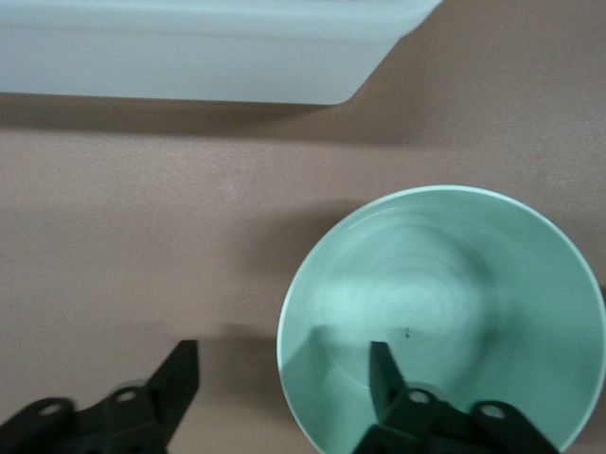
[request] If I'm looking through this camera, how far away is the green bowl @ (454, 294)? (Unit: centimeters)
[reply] 17.7
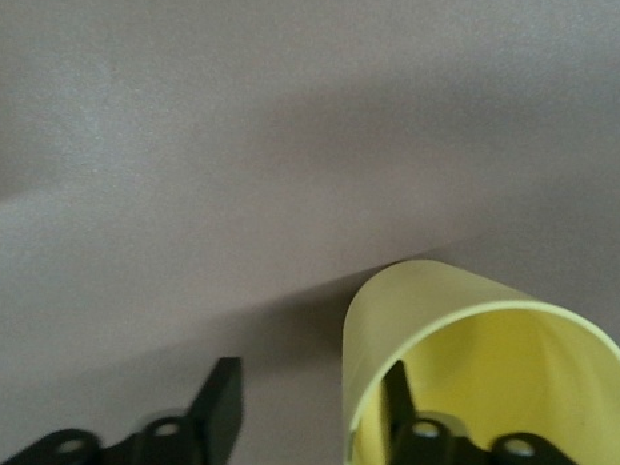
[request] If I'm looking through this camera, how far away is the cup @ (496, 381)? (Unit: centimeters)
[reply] 18.6
